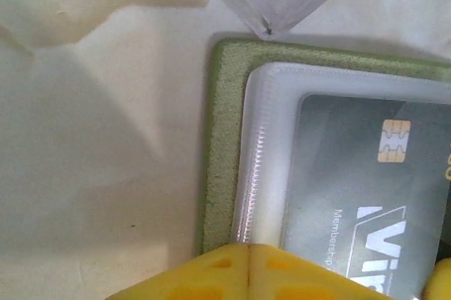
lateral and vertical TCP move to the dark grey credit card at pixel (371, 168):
right by 3 cm and up by 2 cm
